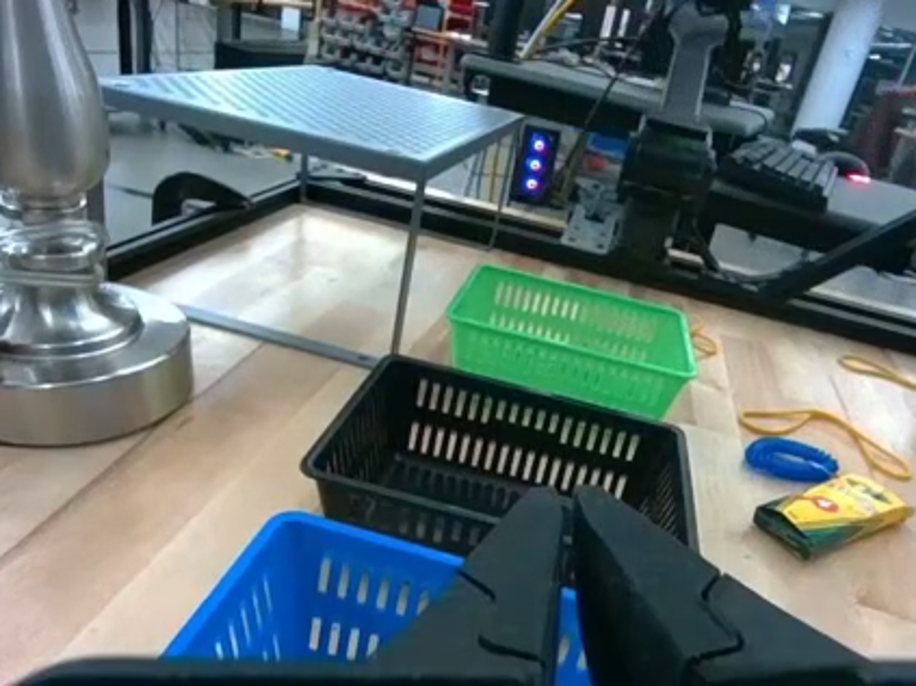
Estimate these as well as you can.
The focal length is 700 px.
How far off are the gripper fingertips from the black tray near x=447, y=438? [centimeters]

About 25.7cm straight-line.

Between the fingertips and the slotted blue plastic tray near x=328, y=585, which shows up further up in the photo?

The fingertips are further up in the photo.

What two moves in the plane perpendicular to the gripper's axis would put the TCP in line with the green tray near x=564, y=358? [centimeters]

You'd move 2.4cm to the right and 6.8cm down.

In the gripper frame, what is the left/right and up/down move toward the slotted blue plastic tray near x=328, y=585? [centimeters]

Move 7.0cm to the left and 8.8cm down.

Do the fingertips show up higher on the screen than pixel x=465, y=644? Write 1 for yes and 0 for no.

1.

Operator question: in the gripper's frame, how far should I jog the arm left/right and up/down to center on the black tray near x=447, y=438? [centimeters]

It's 4.0cm to the left and 9.2cm down in the gripper's frame.

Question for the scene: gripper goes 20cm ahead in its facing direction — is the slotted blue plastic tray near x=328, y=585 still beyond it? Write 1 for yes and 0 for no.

0

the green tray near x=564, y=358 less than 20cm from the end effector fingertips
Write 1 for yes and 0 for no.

0

